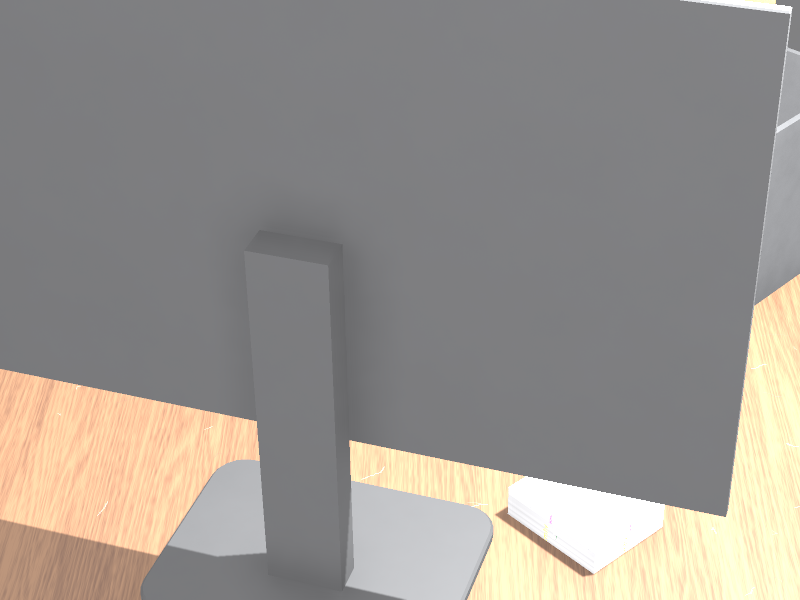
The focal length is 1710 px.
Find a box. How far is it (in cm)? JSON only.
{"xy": [583, 519], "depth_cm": 121.5}
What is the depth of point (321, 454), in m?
1.117
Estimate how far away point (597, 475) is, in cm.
108.6
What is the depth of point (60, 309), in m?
1.159
